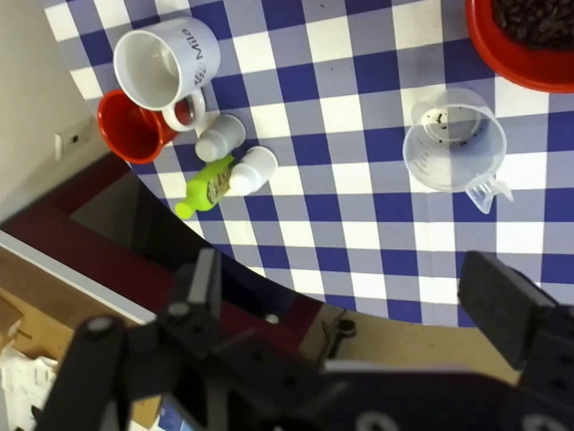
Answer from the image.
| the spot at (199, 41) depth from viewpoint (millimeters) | 470 |
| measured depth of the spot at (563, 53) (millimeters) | 404 |
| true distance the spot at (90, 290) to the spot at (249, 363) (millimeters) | 902 |
